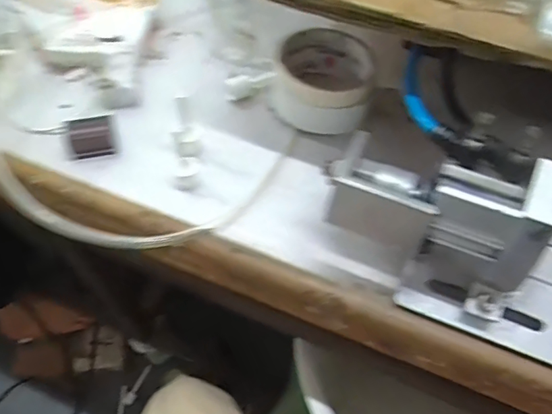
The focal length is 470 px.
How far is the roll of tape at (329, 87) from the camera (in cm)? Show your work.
Edges: (322, 28), (322, 134)
Real size ≈ 9.3 cm
Size in pixels = 134 − 28 = 106 px
Depth = focal length × real size / size in pixels = 470 × 9.3 / 106 = 41.2 cm
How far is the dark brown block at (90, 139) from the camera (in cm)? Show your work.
Edges: (67, 140), (114, 133)
Real size ≈ 4.0 cm
Size in pixels = √((114 − 67)² + (140 − 133)²) = 48 px
Depth = focal length × real size / size in pixels = 470 × 4.0 / 48 = 39.2 cm
